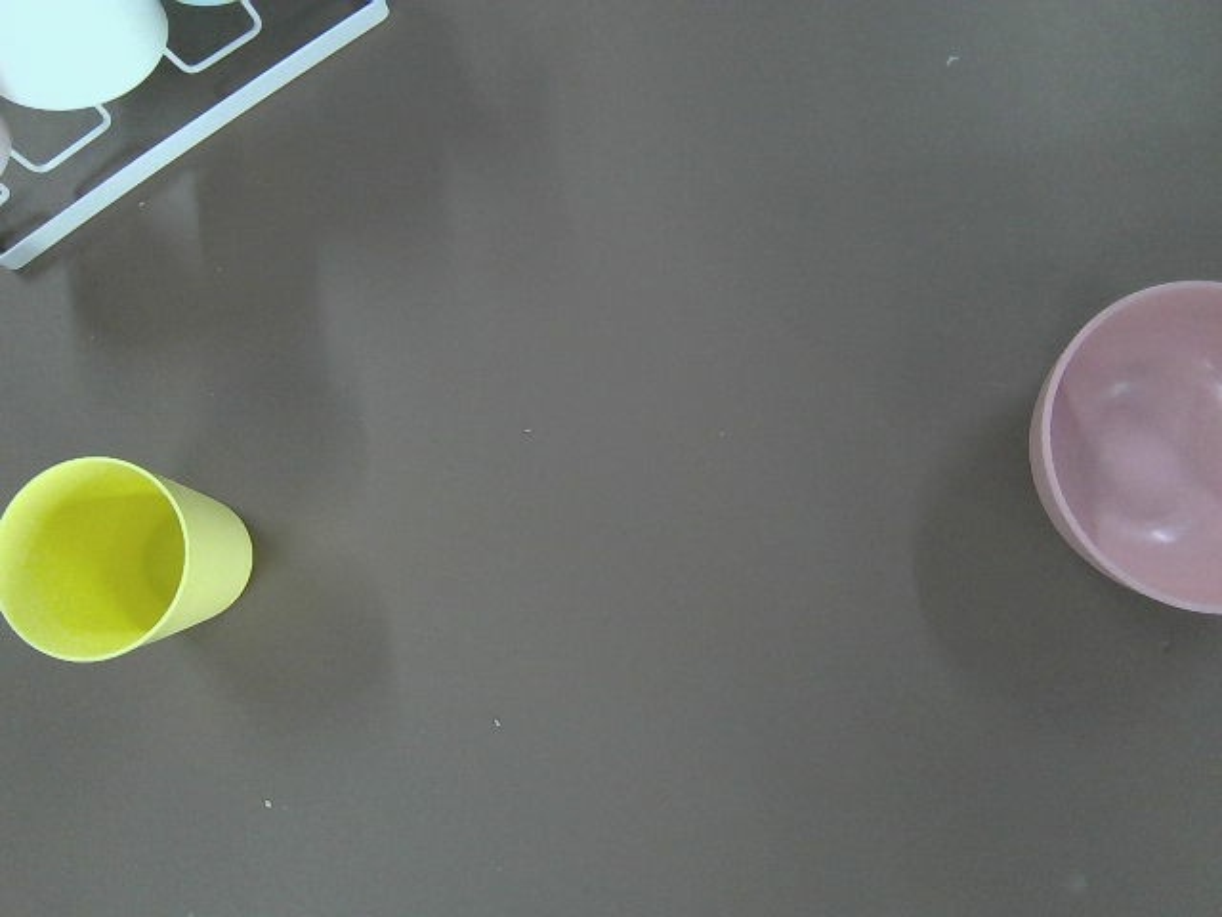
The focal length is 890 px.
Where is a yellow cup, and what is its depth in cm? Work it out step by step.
Pixel: (105, 558)
Edge pixels: (127, 461), (127, 652)
Size in the image = 652 - 461 = 191 px
Actual size ≈ 7.5 cm
Distance = focal length · actual size / size in the image = 890 · 7.5 / 191 = 34.9 cm
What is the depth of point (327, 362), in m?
0.42
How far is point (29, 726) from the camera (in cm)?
40.1
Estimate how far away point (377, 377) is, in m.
0.41
